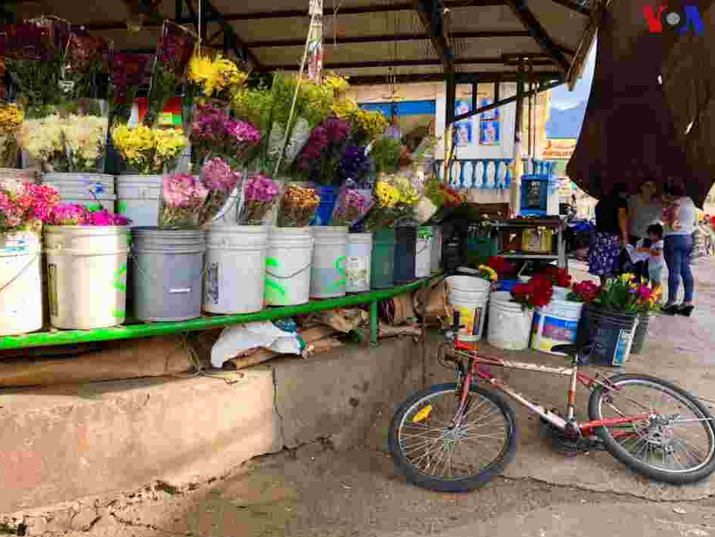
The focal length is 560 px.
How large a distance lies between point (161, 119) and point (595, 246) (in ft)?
21.9

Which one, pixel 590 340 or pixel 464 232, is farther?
pixel 464 232

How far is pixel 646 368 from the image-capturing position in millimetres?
5032

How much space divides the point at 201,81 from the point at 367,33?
655cm

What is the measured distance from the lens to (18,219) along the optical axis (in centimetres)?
244

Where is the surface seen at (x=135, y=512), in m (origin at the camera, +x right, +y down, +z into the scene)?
(-1.11, 1.22, 2.77)

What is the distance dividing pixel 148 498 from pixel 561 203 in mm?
13575

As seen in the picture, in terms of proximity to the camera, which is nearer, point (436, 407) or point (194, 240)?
point (194, 240)

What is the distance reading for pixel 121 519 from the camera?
8.89ft

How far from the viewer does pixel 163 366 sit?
3.13 meters

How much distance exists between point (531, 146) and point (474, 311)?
11.7 meters

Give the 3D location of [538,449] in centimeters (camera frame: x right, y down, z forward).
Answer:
(119, 119, 369)

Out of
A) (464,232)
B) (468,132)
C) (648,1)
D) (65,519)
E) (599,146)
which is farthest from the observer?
(468,132)

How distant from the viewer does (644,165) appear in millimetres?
5267

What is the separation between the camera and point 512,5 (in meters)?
7.74

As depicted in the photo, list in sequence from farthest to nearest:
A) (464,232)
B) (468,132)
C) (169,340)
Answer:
(468,132) → (464,232) → (169,340)

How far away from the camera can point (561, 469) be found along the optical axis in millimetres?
3493

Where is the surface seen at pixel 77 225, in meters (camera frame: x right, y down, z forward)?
(-1.34, -0.21, 2.64)

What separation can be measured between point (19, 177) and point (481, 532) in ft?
9.75

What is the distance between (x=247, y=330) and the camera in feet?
11.0

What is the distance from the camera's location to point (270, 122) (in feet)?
11.6

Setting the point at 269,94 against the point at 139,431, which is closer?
the point at 139,431

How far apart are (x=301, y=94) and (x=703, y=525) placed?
3.37 meters
